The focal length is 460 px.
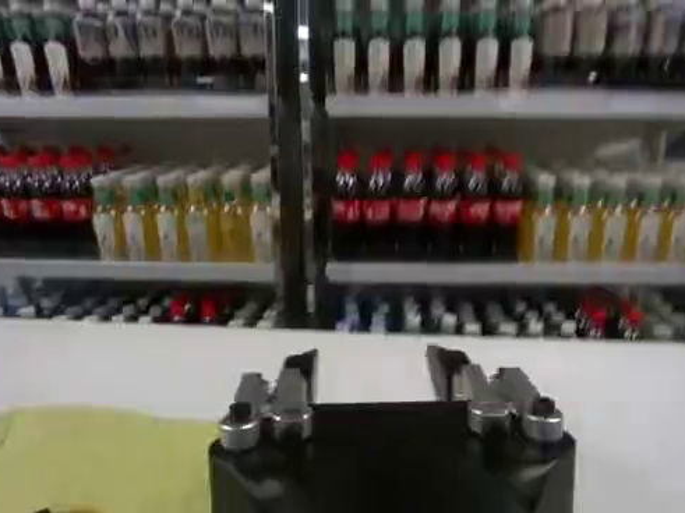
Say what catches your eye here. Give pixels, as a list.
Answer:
- shirt (69, 460)

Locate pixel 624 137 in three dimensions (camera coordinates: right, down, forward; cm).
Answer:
(78.2, -33.1, 124.2)

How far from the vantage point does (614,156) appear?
4.129 feet

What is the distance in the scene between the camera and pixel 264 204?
1.06 m

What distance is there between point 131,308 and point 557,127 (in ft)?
4.04

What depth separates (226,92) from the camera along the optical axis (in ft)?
3.40

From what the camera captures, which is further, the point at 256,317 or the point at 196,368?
the point at 256,317

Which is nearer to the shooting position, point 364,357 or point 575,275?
point 364,357

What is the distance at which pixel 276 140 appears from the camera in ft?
2.96

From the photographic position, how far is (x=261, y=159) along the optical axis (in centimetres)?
129.8

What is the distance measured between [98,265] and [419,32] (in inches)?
34.72

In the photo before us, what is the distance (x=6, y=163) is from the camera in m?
1.11

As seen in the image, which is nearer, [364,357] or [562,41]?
[364,357]

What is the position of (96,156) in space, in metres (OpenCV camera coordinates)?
(-0.604, -0.245, 1.168)

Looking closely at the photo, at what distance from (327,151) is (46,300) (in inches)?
33.53

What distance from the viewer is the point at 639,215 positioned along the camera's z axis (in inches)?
38.32

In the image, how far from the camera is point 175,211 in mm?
1075

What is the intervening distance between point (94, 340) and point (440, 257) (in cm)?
72.6
